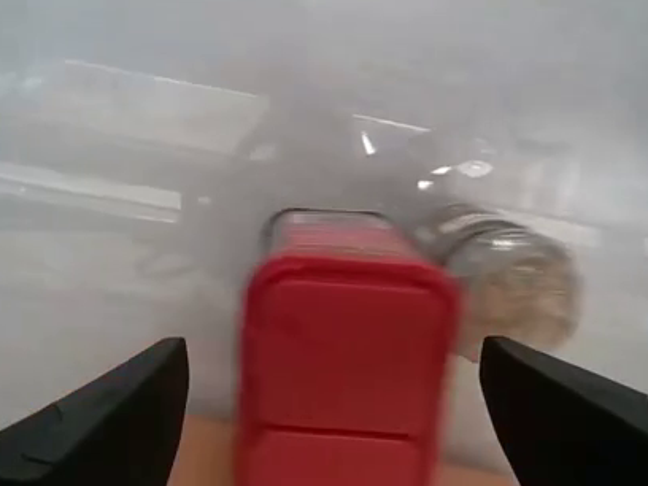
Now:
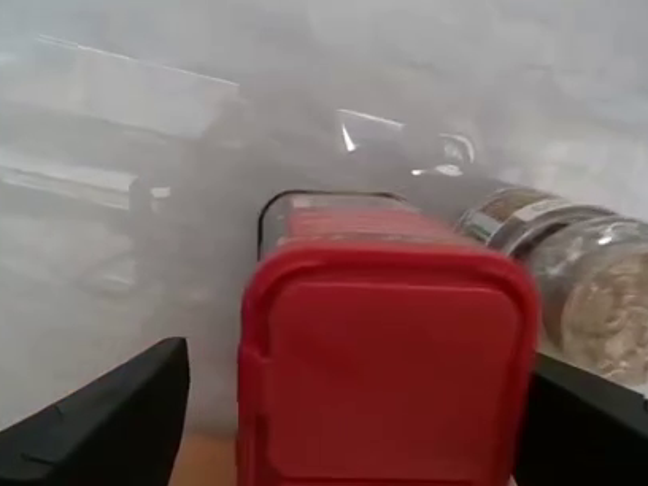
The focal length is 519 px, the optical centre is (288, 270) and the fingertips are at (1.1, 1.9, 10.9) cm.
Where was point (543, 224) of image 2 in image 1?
[466, 234]
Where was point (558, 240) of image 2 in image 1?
[469, 248]
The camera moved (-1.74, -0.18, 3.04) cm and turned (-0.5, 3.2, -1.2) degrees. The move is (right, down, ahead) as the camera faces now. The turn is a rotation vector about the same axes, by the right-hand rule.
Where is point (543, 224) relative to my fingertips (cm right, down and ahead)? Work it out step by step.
Same point in image 1: (466, 234)
Lens distortion: small
With the camera's turn undone = (466, 234) rotated by (0.5, -3.2, 1.2) degrees = (435, 233)
Parallax in x = 435 - 543 = -108 px
Pixels from centre = 435 - 288 = 147 px
Depth = (focal length * move right - pixels from centre * move ahead) / parallax = (519 * (-1.74) - 147 * 3.04) / (-108) = (-903.06 - 446.88) / (-108) = -1349.94 / (-108) = 12.5 cm
Right of the camera = (x - centre x) * depth / focal length = (543 - 288) * 12.5 / 519 = 6.1 cm
Down from the camera = (y - centre y) * depth / focal length = (224 - 270) * 12.5 / 519 = -1.1 cm
From the fingertips = (right, down, depth) - fingertips = (6.1, -1.1, 12.5) - (1.1, 1.9, 10.9) = (5.0, -3.0, 1.6) cm
Between the fingers? no
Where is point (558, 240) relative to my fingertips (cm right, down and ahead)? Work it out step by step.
Same point in image 1: (469, 248)
Lens distortion: small
With the camera's turn undone = (469, 248) rotated by (0.5, -3.2, 1.2) degrees = (438, 247)
Parallax in x = 438 - 558 = -120 px
Pixels from centre = 438 - 288 = 150 px
Depth = (focal length * move right - pixels from centre * move ahead) / parallax = (519 * (-1.74) - 150 * 3.04) / (-120) = (-903.06 - 456) / (-120) = -1359.06 / (-120) = 11.3 cm
Right of the camera = (x - centre x) * depth / focal length = (558 - 288) * 11.3 / 519 = 5.9 cm
Down from the camera = (y - centre y) * depth / focal length = (240 - 270) * 11.3 / 519 = -0.7 cm
From the fingertips = (right, down, depth) - fingertips = (5.9, -0.7, 11.3) - (1.1, 1.9, 10.9) = (4.8, -2.6, 0.4) cm
Between the fingers? no
